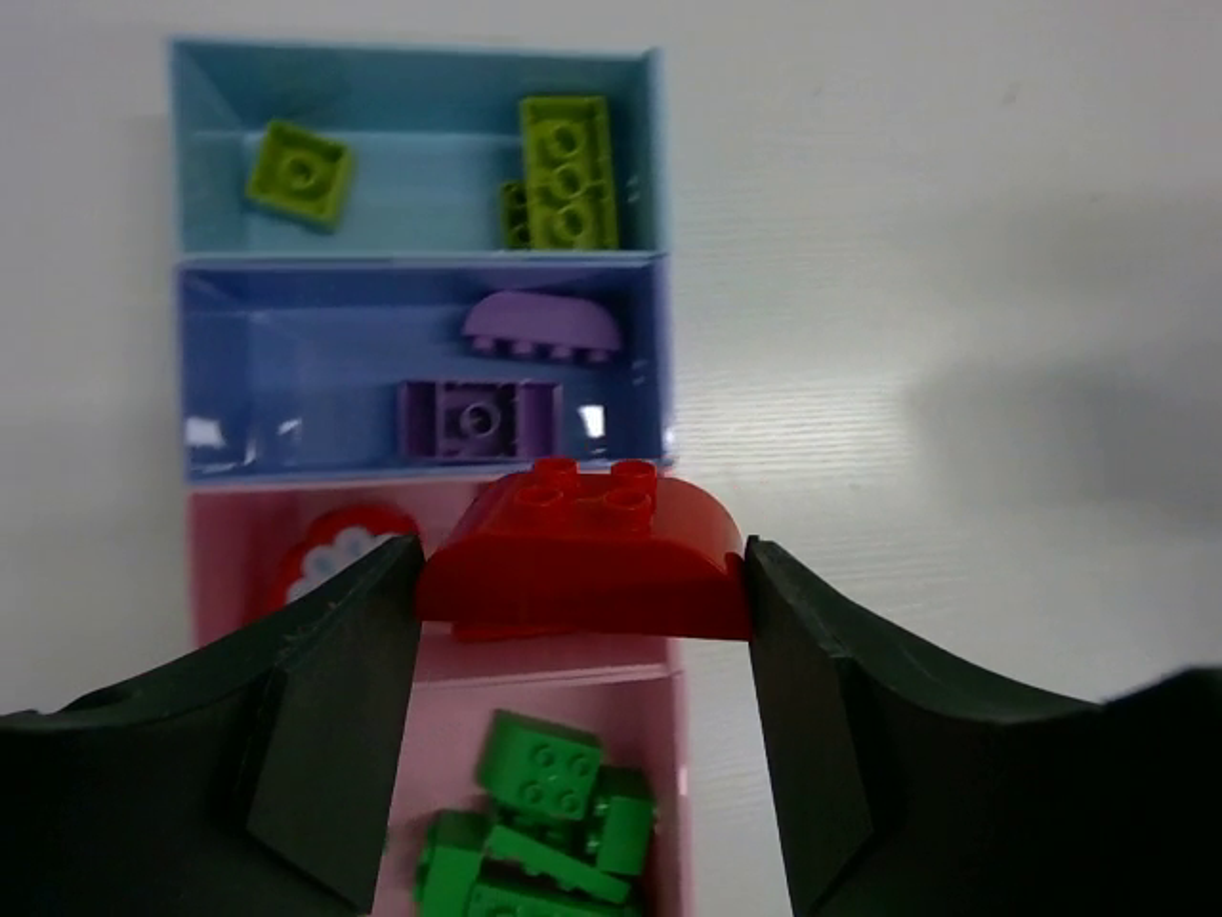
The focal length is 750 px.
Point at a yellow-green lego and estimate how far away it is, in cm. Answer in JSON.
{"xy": [302, 170], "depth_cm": 29.9}
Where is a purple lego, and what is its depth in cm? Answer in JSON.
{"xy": [524, 323], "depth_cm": 29.7}
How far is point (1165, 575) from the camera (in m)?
0.381
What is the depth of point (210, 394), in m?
0.264
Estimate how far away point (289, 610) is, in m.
0.103
